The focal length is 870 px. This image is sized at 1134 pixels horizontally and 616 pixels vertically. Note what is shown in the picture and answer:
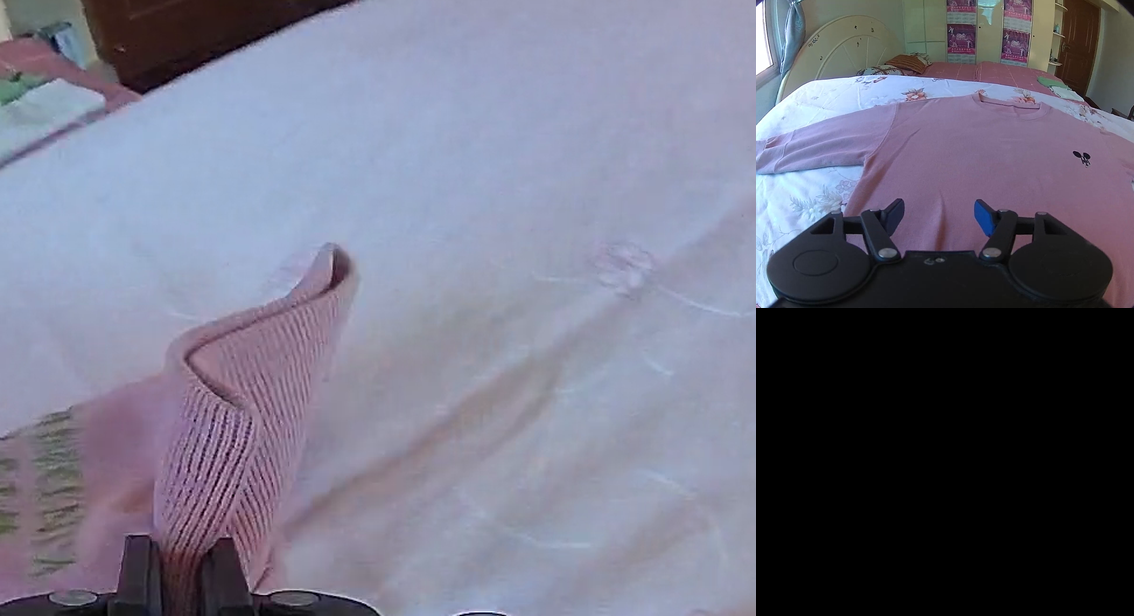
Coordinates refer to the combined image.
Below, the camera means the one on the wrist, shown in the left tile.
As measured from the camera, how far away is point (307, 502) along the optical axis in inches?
8.07

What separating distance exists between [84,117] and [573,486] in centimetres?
109.2

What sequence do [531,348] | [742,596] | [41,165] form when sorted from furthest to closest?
[41,165], [531,348], [742,596]

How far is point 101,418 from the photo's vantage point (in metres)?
0.235

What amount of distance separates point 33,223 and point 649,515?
0.871ft

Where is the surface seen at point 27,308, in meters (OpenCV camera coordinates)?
(-0.122, -0.001, 0.290)

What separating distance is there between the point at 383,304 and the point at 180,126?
174 mm

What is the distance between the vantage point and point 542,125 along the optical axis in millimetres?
337

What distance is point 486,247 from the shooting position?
279mm

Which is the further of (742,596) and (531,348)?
(531,348)

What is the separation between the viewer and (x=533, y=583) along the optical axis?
18.1 centimetres

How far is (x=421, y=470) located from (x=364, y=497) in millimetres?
16

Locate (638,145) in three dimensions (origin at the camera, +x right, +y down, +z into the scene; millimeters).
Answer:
(101, -61, 319)

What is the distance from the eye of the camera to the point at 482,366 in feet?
0.775

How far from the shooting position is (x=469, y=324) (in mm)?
251

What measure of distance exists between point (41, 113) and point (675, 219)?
1.106 meters

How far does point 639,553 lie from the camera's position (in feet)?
0.600

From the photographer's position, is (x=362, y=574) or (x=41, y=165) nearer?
(x=362, y=574)

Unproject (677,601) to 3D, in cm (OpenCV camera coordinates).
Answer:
(6.6, 6.0, 17.2)

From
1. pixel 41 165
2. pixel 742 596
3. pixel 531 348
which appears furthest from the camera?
pixel 41 165

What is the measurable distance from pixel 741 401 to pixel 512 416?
6.2 cm

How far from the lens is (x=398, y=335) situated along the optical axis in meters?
0.251
